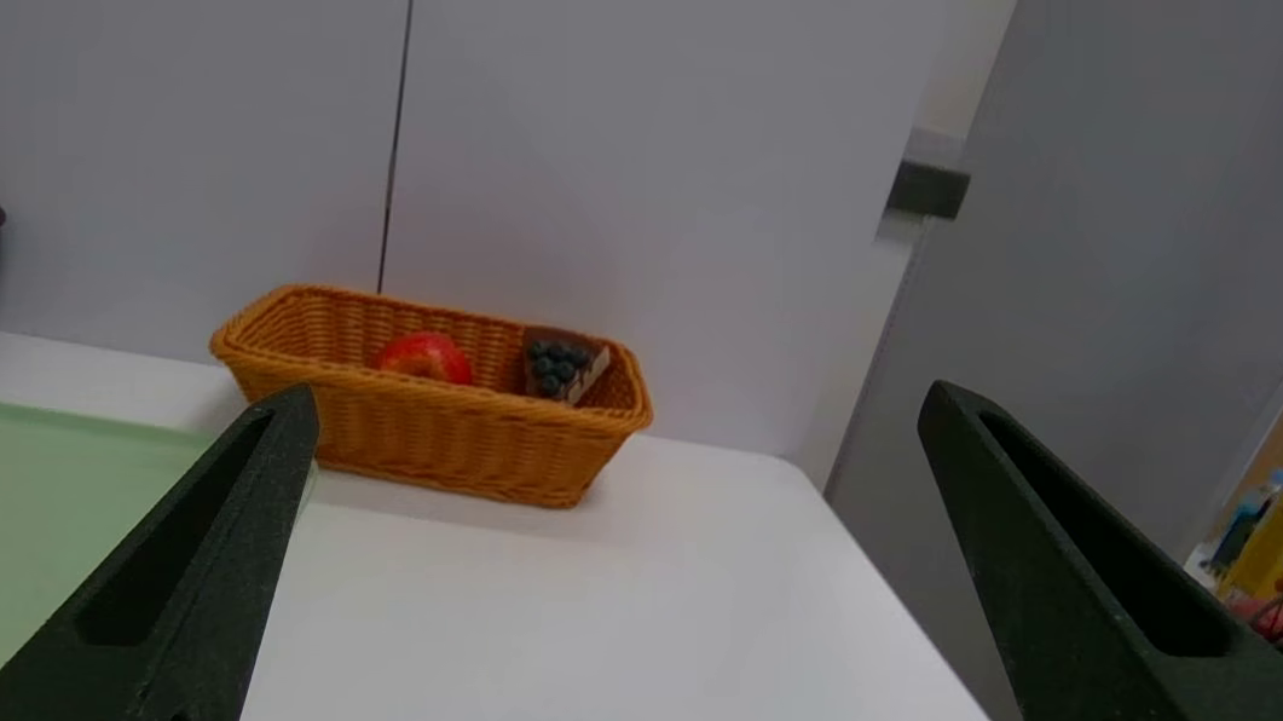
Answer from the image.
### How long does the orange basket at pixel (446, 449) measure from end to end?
26.4 cm

